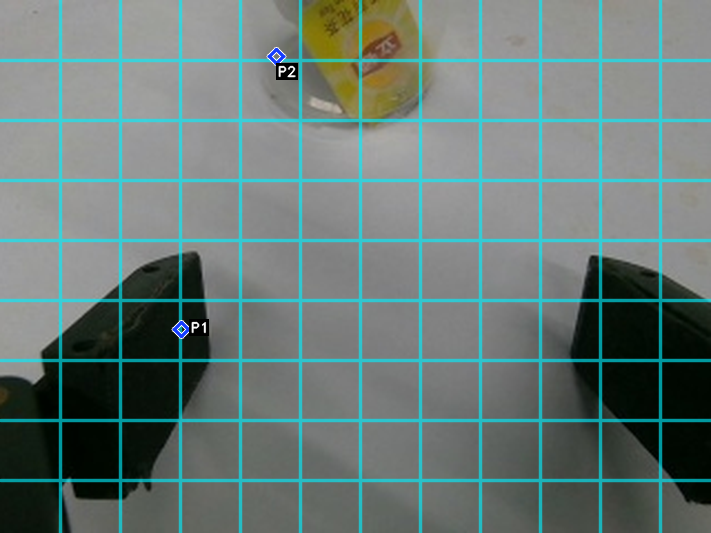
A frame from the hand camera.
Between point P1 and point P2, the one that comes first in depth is point P1.
